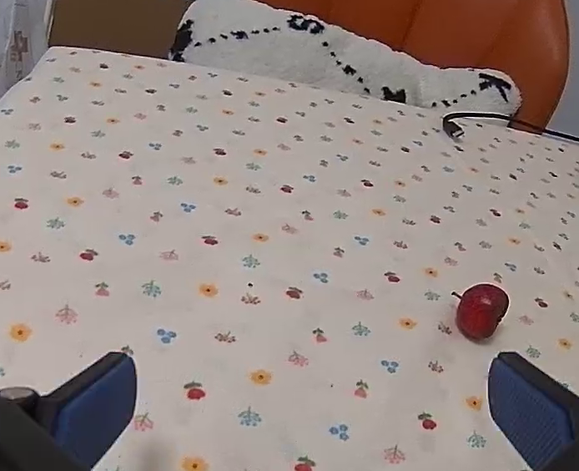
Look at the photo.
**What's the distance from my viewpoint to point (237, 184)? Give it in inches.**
The camera is 13.0 inches from point (237, 184).

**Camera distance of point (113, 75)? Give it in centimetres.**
Depth: 39.9 centimetres.

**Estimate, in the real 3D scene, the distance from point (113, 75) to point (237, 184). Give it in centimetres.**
They're about 14.0 centimetres apart.

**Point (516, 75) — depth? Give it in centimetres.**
About 82.3 centimetres from the camera.

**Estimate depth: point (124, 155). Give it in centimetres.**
32.1 centimetres from the camera.

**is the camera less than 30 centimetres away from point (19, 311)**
yes

